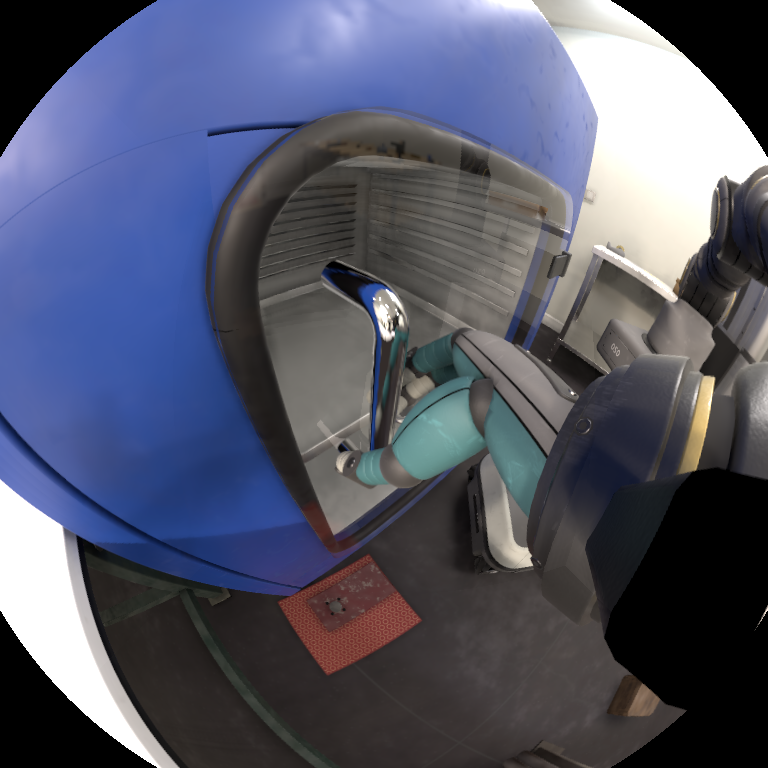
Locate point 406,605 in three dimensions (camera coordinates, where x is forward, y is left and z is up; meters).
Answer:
(0.648, -0.071, -0.703)

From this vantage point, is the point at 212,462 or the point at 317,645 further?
the point at 317,645

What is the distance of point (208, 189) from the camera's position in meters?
0.07

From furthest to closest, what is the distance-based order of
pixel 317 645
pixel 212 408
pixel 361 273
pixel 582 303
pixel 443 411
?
pixel 582 303, pixel 317 645, pixel 212 408, pixel 361 273, pixel 443 411

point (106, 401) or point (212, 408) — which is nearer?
point (106, 401)

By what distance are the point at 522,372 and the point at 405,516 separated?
0.95 meters

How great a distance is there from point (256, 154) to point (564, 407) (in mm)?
138

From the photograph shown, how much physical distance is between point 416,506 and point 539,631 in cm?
70.6

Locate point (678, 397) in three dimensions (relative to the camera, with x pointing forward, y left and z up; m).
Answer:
(0.024, -0.047, -0.002)

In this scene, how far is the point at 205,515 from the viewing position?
0.558 ft

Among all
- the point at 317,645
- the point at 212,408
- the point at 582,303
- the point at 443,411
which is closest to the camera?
the point at 443,411

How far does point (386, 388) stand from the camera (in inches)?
4.47

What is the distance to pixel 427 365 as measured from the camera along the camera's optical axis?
0.14m

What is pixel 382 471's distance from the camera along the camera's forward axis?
3.75 inches

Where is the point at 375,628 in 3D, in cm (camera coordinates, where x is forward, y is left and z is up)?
(58.6, 2.6, -75.5)

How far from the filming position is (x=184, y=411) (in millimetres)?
117

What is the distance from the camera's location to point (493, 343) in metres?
0.09

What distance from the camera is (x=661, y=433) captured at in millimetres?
23

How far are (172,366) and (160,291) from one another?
0.04 metres

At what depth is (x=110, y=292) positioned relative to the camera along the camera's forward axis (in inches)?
2.43

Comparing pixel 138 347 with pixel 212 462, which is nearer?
pixel 138 347

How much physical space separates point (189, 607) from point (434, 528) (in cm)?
83.2

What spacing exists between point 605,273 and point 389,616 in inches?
94.58
